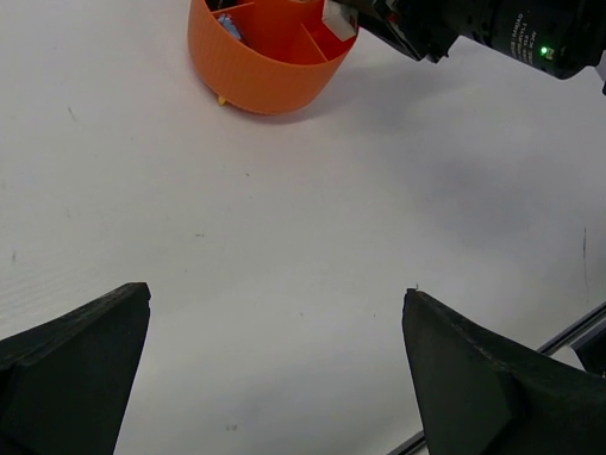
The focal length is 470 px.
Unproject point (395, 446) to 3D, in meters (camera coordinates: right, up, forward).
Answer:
(0.081, -0.191, 0.402)

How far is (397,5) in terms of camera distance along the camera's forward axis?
1.089 ft

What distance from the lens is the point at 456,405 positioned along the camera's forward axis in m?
0.101

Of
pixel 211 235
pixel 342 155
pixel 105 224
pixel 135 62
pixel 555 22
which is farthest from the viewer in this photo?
pixel 342 155

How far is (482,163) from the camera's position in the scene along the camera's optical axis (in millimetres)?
560

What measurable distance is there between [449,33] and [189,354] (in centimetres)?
32.0

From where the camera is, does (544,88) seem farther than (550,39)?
Yes

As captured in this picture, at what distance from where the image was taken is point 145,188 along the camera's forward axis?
400 mm

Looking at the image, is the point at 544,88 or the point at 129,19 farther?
the point at 544,88

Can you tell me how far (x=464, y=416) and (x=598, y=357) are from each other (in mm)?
510

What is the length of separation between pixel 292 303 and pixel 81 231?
185 mm

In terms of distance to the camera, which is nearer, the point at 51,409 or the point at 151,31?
the point at 51,409

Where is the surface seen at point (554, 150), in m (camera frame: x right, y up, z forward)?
(0.328, 0.100, 0.617)

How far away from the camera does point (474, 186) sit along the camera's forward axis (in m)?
0.542

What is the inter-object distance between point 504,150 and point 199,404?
1.509 feet

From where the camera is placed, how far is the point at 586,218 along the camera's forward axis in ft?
1.952

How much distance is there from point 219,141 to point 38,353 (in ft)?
1.223

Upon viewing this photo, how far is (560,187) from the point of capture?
59.6 centimetres

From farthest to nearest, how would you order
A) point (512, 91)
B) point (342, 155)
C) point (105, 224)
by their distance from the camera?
point (512, 91) > point (342, 155) > point (105, 224)

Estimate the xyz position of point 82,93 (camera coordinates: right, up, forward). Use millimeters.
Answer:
(-194, 118, 409)

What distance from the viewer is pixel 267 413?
372mm

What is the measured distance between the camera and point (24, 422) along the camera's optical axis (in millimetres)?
78

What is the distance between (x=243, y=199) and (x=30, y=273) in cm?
18.4
